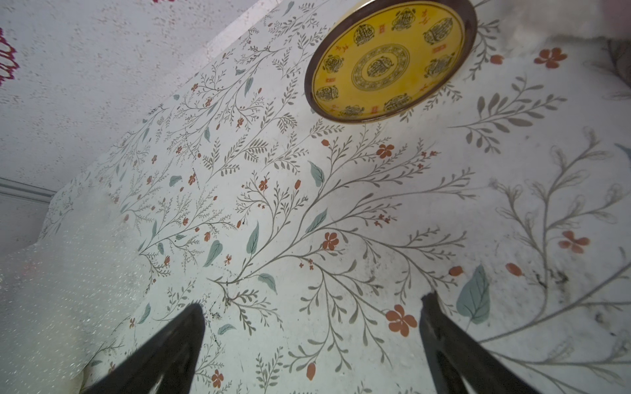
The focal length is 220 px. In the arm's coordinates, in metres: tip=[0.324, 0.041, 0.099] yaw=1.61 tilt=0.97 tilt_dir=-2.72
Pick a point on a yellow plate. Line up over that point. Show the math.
Yellow plate: at (395, 50)
Spot straight below the gripper: (370, 309)
Offset right in the picture ≈ 0.050 m
Offset up in the picture ≈ 0.184 m
Picture right, in the arm's axes = (cos(yaw), sin(yaw)) = (cos(1.61), sin(1.61)) = (-0.039, 0.999)
Picture up, in the arm's axes = (-sin(yaw), cos(yaw)) = (-0.999, -0.039)
Move = offset right * picture right + offset up * picture up = 0.050 * (-0.039, 0.999) + 0.184 * (-0.999, -0.039) = (-0.186, 0.043) m
Goal = tip + move = (0.324, 0.041) + (-0.186, 0.043) = (0.138, 0.084) m
Length of the move = sqrt((-0.186)^2 + 0.043^2) = 0.191 m
Lined up before moving (within 0.02 m)? 0.191 >= 0.02, so no
